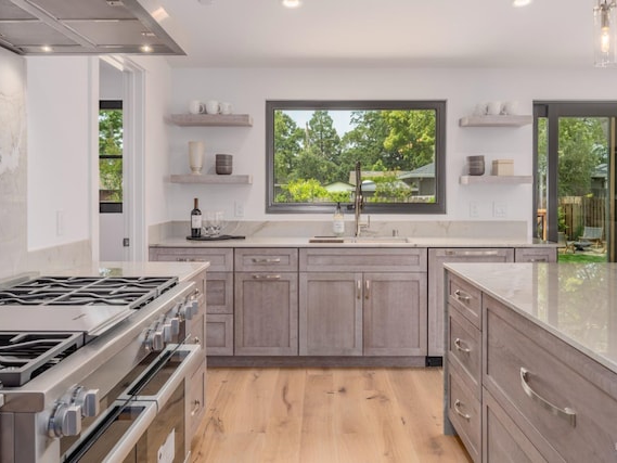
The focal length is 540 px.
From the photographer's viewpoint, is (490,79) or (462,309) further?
(490,79)

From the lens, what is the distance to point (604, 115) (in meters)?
4.48

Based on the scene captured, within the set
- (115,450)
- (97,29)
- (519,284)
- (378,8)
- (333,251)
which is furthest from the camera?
(333,251)

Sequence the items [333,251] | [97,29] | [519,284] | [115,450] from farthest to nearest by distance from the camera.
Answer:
[333,251]
[519,284]
[97,29]
[115,450]

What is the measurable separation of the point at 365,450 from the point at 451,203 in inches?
95.7

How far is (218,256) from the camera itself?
12.6 ft

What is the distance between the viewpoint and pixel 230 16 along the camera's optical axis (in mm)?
3298

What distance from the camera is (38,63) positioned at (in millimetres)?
2233

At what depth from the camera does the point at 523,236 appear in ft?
14.6

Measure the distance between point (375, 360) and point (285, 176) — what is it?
1.67 m

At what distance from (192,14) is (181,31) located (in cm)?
153

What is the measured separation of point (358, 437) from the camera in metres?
2.72

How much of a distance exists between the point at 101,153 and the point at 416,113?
2.94 m

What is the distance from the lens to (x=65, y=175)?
2512mm

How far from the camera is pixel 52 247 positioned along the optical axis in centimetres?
235

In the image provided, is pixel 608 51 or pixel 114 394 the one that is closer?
pixel 114 394

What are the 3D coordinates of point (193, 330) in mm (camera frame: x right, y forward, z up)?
(-526, 2488, -452)

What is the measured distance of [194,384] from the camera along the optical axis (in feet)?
8.16

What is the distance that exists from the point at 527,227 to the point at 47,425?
4.21 meters

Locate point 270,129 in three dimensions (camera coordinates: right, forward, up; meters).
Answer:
(-0.31, 4.49, 0.84)

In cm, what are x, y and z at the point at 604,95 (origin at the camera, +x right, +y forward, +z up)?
(241, 444, 110)

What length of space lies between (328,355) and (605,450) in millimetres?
2823
